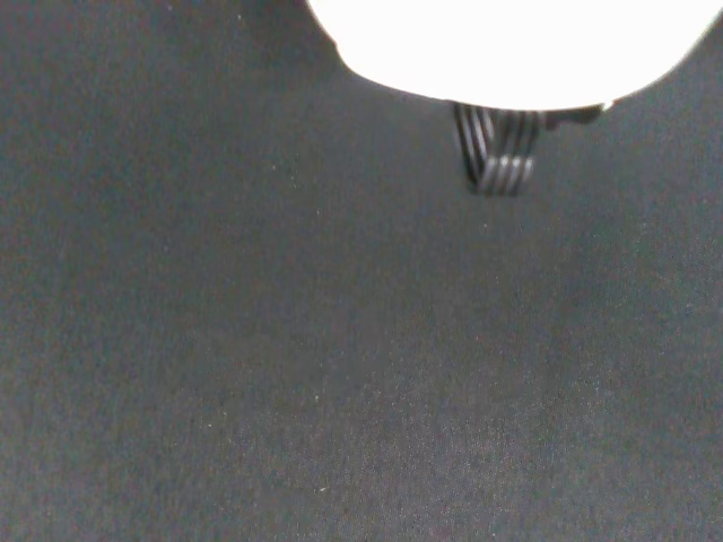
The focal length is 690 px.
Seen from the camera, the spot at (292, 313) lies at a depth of 24.2 centimetres.
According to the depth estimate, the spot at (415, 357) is 23.9 centimetres from the camera.
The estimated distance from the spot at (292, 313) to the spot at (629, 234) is 12.0 centimetres.
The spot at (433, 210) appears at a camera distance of 24.2 centimetres.
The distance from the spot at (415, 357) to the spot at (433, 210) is 5.2 centimetres.
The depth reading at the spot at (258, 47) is 24.9 centimetres.
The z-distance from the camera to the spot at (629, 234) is 23.8 centimetres.
